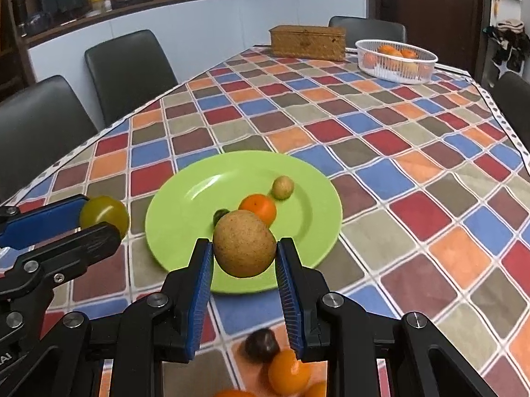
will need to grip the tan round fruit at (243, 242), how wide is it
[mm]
25 millimeters
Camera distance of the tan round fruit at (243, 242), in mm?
112 millimeters
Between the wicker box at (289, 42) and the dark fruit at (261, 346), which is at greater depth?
The wicker box
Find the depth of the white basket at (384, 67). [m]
0.662 meters
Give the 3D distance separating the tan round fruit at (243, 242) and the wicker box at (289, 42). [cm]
90.6 centimeters
